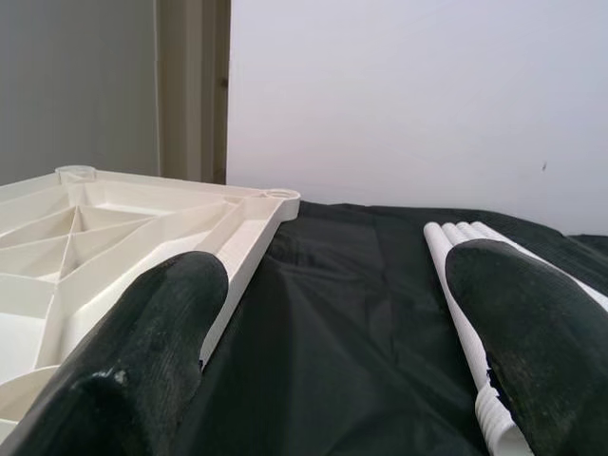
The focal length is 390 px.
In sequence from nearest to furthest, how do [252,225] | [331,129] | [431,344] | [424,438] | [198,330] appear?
[198,330]
[424,438]
[431,344]
[252,225]
[331,129]

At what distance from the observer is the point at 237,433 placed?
0.21 m

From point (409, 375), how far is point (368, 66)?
0.46 meters

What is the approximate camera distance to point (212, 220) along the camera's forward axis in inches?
17.52

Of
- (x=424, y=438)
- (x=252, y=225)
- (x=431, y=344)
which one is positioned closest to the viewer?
(x=424, y=438)

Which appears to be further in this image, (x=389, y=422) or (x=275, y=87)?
(x=275, y=87)

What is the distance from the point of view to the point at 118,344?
0.06 meters

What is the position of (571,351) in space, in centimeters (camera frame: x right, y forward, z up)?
(4.4, 6.3, -2.1)

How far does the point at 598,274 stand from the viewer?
18.81 inches

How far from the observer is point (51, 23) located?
85.2cm

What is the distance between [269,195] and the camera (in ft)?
1.60

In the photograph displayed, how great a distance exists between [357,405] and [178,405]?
197 millimetres

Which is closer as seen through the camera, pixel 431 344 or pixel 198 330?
pixel 198 330

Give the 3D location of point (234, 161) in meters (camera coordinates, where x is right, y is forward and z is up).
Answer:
(-0.118, 0.636, 0.103)

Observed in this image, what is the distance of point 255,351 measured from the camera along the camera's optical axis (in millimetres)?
284

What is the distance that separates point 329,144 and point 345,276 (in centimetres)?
27.3

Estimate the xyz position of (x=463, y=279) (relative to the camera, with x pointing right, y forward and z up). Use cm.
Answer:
(3.8, 9.2, -1.4)

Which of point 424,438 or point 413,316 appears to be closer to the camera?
point 424,438

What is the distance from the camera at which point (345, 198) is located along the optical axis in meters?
0.62

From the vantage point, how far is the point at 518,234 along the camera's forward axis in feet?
1.91

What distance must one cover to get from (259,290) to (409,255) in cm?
20.5

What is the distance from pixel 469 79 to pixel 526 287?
578mm

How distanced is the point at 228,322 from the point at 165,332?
0.25m
